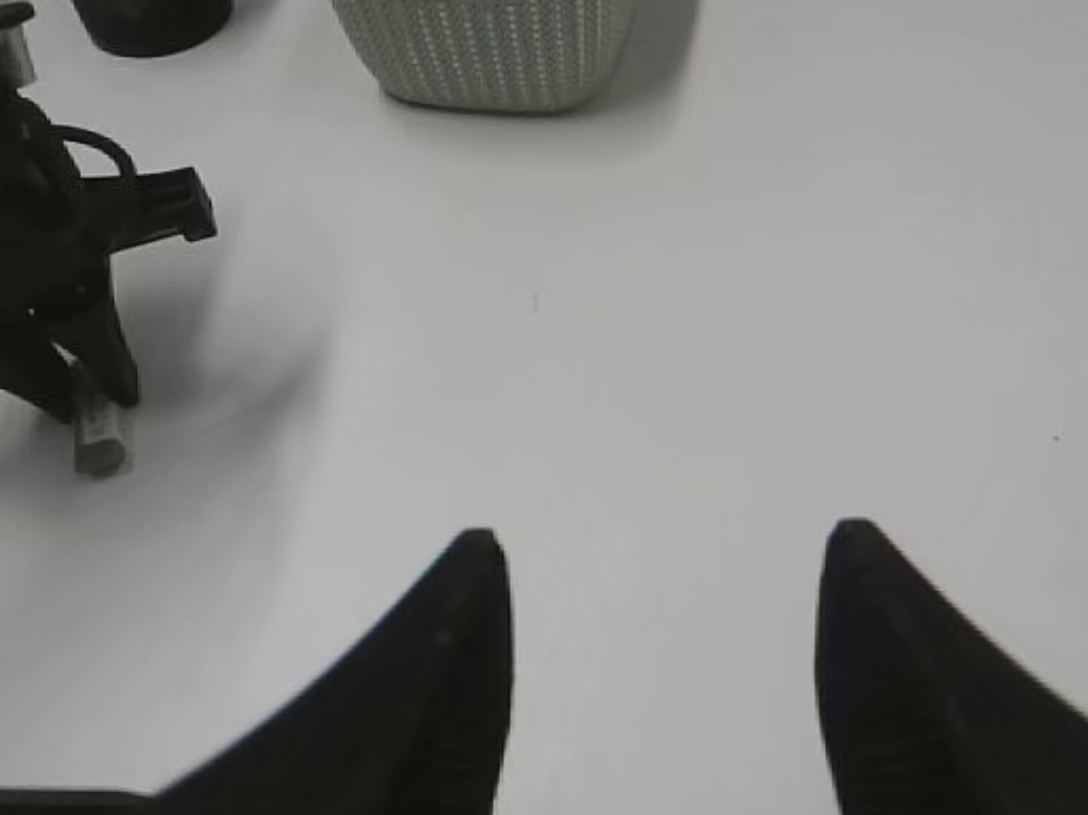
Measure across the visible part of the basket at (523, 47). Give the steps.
True size ≈ 13.8 cm
Opposite edges: (339, 15), (629, 15)
Size in the image = 629 − 339 = 290 px
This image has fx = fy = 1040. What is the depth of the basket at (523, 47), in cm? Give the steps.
Depth = focal length × true size ÷ size in the image = 1040 × 13.8 ÷ 290 = 49.5 cm
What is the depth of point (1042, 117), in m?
0.519
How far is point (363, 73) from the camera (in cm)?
55.0
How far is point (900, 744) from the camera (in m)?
0.090
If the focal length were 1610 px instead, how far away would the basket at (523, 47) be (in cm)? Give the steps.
Depth = focal length × true size ÷ size in the image = 1610 × 13.8 ÷ 290 = 76.6 cm
